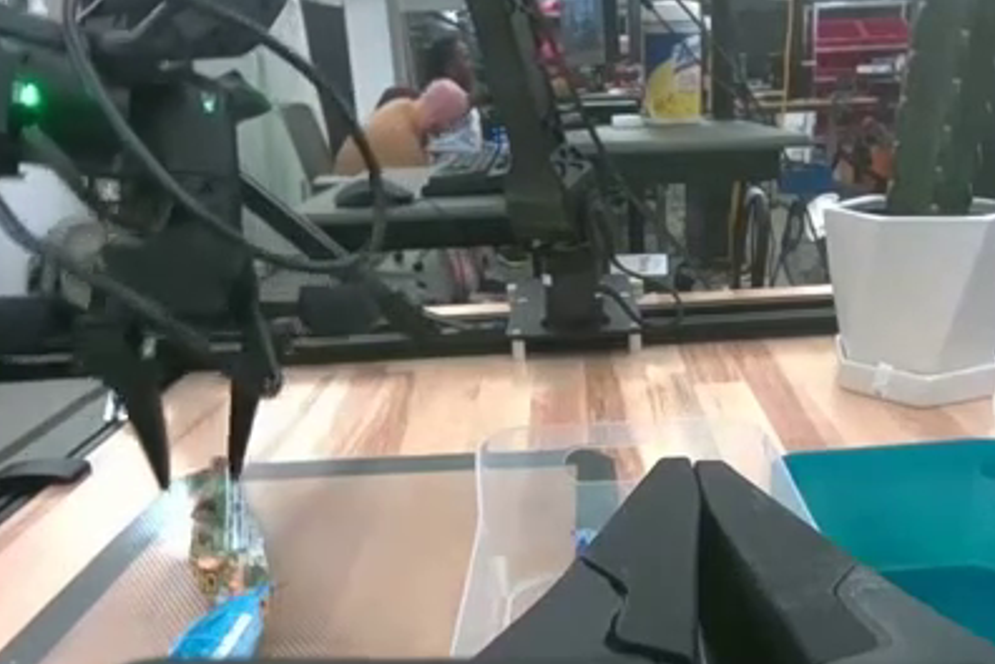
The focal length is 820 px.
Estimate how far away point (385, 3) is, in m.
2.924
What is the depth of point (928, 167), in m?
0.591
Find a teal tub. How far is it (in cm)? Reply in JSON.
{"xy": [953, 511], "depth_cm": 40.6}
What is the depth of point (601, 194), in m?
0.730
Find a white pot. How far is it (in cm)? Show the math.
Pixel: (920, 267)
Edges: (922, 404), (927, 218)
Apparent size = sqrt((927 - 922)^2 + (404 - 218)^2) = 186 px
Real size ≈ 14.1 cm
Distance = focal length * real size / apparent size = 820 * 14.1 / 186 = 62.2 cm
